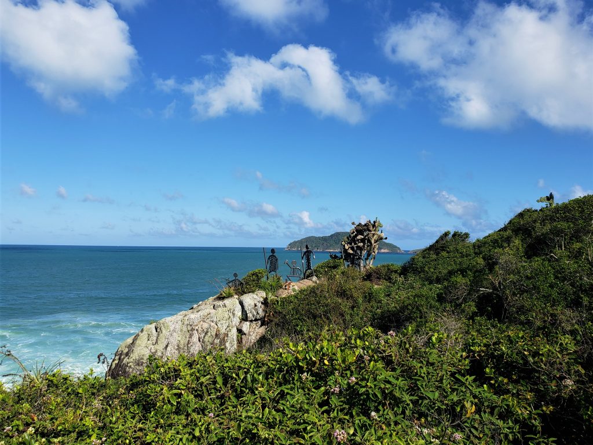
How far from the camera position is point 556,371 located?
15.9ft

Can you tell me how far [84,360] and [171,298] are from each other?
23513mm

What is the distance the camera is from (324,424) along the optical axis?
12.9 feet

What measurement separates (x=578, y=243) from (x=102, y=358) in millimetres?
24227

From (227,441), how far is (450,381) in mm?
2945

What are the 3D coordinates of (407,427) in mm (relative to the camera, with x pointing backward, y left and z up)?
(-4094, -1264, -2339)

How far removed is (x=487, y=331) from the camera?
780 centimetres

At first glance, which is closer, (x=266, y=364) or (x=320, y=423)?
(x=320, y=423)

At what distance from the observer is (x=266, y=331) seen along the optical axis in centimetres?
1677

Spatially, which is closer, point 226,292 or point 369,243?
point 226,292

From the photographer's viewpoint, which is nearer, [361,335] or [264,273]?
[361,335]

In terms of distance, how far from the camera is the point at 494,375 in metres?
5.33

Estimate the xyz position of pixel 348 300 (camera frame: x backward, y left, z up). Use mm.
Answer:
(-17000, -2480, -3685)

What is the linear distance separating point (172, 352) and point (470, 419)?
43.9 feet

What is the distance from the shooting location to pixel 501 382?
5.14 m

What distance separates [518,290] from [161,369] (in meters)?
10.6

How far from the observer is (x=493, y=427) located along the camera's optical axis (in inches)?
169

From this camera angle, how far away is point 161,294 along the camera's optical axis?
156 feet

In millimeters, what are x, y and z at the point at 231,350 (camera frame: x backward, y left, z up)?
(-15617, 2832, -5576)

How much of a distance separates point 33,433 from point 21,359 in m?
21.8

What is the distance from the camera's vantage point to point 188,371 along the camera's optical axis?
5371mm

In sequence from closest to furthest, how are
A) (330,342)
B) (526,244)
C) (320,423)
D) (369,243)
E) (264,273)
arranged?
1. (320,423)
2. (330,342)
3. (526,244)
4. (264,273)
5. (369,243)

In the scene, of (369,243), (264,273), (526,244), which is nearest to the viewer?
(526,244)
